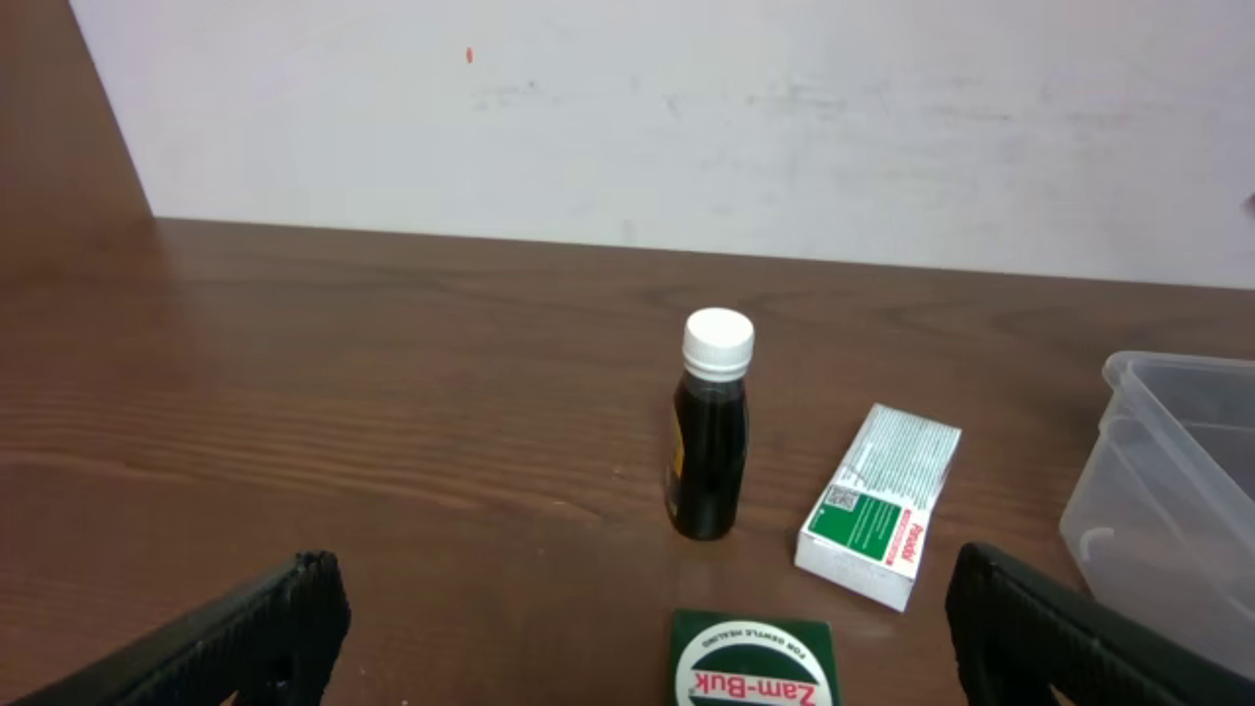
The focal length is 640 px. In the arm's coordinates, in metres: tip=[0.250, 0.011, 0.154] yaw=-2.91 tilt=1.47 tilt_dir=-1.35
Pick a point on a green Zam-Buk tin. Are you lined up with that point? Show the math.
Green Zam-Buk tin: at (748, 663)
Where the gripper would land if lowered straight down: below the picture
Offset right in the picture ≈ 0.051 m
Offset up in the picture ≈ 0.075 m
Picture right, in the arm's axes = (cos(yaw), sin(yaw)) = (cos(-2.91), sin(-2.91)) = (-0.973, -0.230)
Picture up, in the arm's axes = (-sin(yaw), cos(yaw)) = (0.230, -0.973)
Move = offset right · picture right + offset up · picture up = 0.051 · (-0.973, -0.230) + 0.075 · (0.230, -0.973) = (-0.032, -0.085) m
New position = tip + move = (0.250, 0.011) + (-0.032, -0.085) = (0.218, -0.074) m
Length of the move = √((-0.032)² + (-0.085)²) = 0.091 m
Lined up (within 0.02 m)? 0.091 ≥ 0.02, so no
